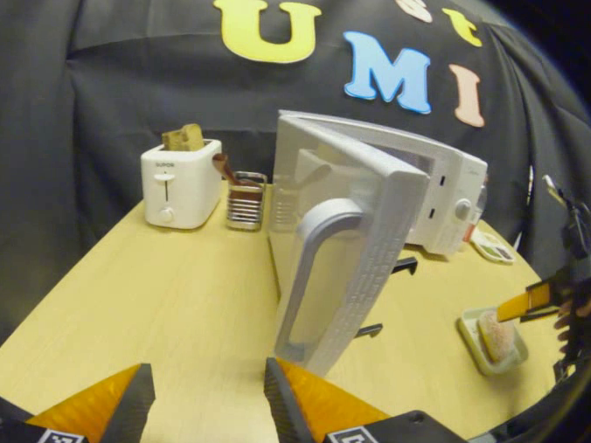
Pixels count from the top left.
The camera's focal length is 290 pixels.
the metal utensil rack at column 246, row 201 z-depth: 22.4 in.
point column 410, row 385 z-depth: 11.7 in.
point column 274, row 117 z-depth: 34.6 in.
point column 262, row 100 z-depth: 33.2 in.
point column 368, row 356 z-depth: 13.3 in.
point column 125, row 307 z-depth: 12.6 in.
